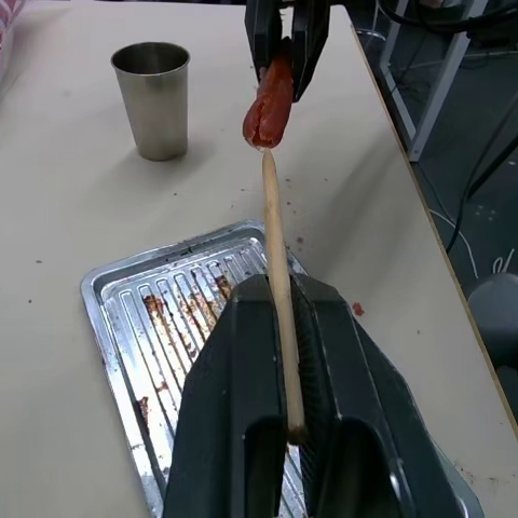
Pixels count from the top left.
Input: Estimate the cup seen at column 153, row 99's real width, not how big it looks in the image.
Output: 2.1 in
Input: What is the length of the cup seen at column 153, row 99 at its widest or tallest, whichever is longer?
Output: 3.9 in
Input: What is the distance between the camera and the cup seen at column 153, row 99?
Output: 13.3 in
